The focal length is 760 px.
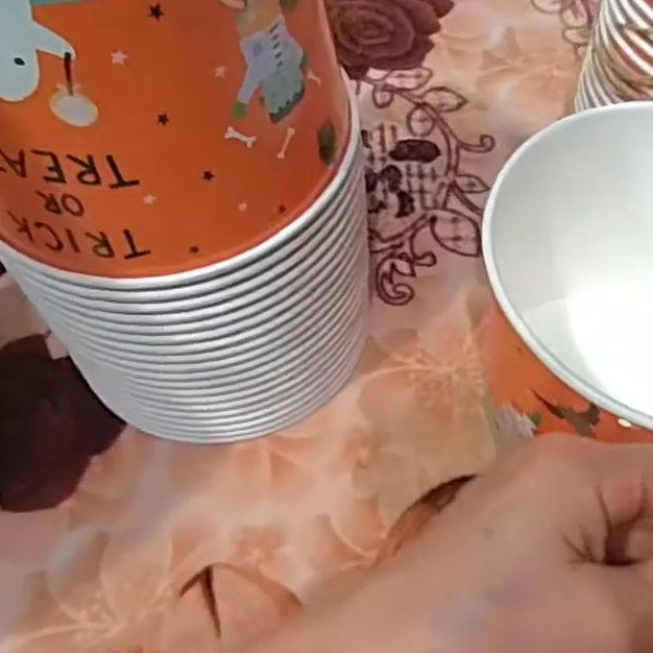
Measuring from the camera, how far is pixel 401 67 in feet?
1.84

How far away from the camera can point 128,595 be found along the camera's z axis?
1.206ft

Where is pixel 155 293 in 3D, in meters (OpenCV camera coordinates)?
(-0.067, -0.013, 0.314)

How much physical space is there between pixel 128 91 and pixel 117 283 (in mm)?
89

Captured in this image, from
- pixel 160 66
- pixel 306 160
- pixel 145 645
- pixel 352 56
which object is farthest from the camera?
pixel 352 56

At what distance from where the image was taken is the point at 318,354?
16.07 inches

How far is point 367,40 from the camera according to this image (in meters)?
0.58

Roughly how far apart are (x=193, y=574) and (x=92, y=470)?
3.14 inches

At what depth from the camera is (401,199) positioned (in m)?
0.49

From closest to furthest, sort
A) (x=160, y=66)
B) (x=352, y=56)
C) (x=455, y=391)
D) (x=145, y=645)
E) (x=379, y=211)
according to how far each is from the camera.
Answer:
(x=160, y=66)
(x=145, y=645)
(x=455, y=391)
(x=379, y=211)
(x=352, y=56)

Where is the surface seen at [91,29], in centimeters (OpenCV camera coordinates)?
(-6.2, -7.9, 21.4)

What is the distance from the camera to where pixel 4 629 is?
36.6 centimetres

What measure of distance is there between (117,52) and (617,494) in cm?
18.5

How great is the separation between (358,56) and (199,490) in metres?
0.34

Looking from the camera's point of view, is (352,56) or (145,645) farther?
(352,56)

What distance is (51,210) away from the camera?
0.27 m

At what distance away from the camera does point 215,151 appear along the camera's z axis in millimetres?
256

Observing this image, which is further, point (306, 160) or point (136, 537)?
point (136, 537)

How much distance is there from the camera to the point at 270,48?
247 millimetres

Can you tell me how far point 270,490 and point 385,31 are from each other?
36.8 cm

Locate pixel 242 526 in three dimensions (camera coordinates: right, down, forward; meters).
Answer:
(-0.040, 0.100, 0.380)

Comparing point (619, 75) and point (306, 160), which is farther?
point (619, 75)
